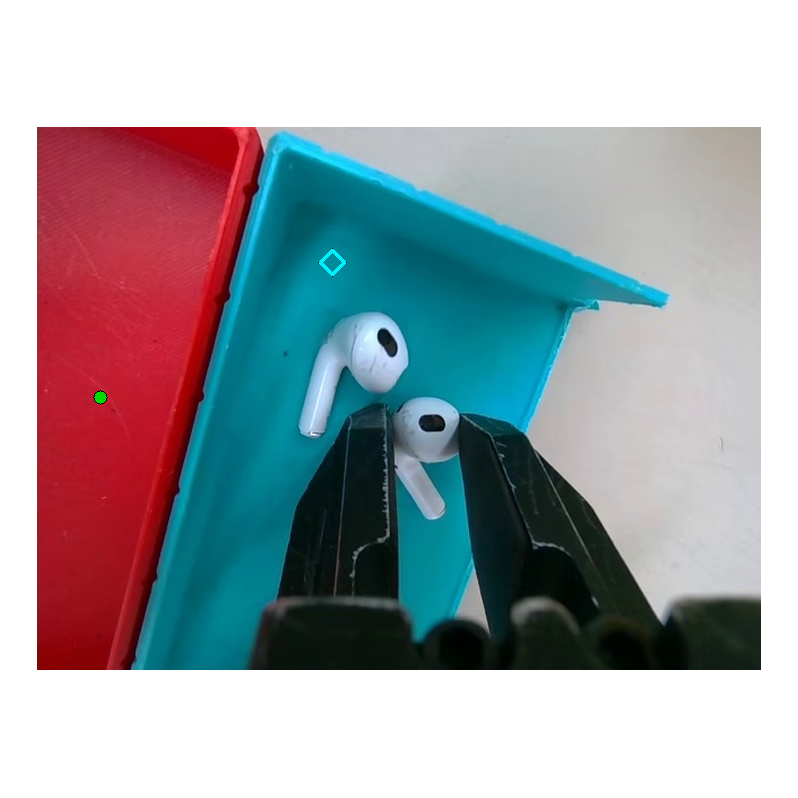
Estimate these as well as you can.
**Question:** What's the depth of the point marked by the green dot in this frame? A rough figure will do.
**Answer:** Roughly 111 mm.

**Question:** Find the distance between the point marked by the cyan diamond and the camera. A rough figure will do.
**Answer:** It's 108 mm away.

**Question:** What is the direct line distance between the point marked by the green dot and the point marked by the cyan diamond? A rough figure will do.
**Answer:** Just about 67 mm.

